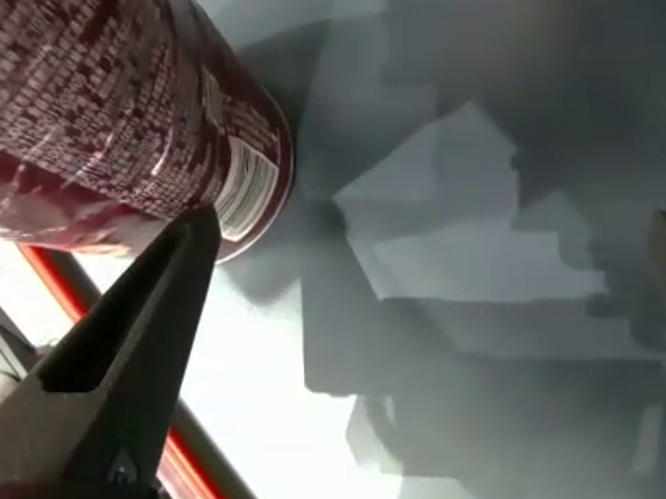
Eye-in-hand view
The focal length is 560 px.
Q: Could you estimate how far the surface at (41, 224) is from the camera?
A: 11.1cm.
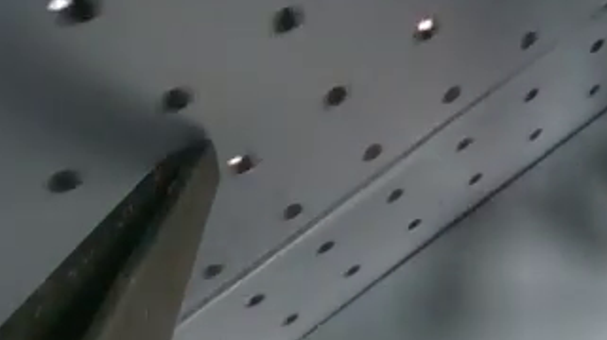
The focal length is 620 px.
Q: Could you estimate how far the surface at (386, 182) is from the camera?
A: 16.9cm.
